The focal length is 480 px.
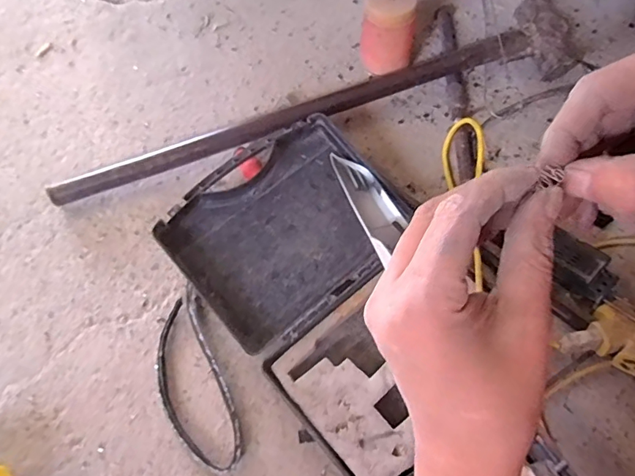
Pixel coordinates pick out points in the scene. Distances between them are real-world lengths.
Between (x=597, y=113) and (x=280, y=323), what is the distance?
497mm

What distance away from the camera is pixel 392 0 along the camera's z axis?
28.65 inches

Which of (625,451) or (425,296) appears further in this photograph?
(625,451)

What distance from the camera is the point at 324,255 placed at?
0.666m

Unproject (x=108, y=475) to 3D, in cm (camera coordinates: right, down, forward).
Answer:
(-25.3, 28.8, 58.6)

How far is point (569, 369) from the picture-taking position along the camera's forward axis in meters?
0.604

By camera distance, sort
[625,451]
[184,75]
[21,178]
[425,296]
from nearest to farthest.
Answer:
[425,296]
[625,451]
[21,178]
[184,75]

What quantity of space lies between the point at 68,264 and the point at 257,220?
28.8cm

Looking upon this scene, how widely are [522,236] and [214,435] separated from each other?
0.514 meters

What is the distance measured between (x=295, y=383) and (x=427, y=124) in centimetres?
47.2

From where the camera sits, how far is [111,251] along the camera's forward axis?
71.5 centimetres

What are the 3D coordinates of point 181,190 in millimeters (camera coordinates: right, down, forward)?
(-212, -73, 760)

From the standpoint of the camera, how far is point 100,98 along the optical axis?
2.770 feet

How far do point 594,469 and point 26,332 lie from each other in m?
0.759

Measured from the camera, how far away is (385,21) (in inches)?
28.60

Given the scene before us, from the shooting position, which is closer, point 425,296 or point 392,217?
point 425,296

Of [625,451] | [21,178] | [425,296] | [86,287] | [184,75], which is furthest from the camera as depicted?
[184,75]

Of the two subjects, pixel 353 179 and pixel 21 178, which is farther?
pixel 21 178

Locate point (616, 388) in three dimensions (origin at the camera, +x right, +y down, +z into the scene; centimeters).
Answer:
(38.4, 19.3, 59.2)

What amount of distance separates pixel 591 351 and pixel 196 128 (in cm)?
67.6

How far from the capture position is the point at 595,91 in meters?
0.196

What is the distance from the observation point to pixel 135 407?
61.3 cm

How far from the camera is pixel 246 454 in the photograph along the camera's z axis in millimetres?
581
